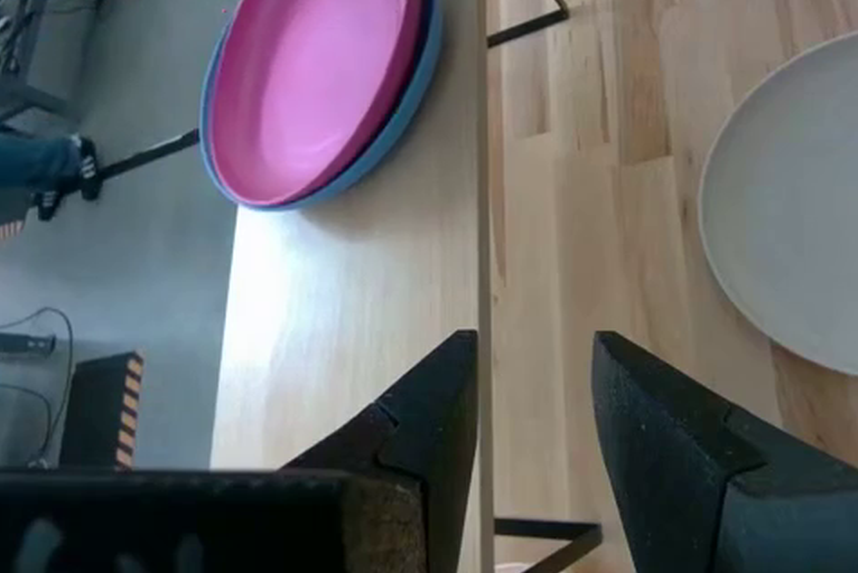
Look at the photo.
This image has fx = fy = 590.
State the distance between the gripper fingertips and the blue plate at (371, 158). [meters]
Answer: roughly 0.224 meters
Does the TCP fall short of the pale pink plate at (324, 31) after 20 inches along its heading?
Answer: no
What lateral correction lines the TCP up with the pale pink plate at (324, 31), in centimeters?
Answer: left: 11.7 centimeters
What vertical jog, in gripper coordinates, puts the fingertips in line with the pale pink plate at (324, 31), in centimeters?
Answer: up: 6.3 centimeters
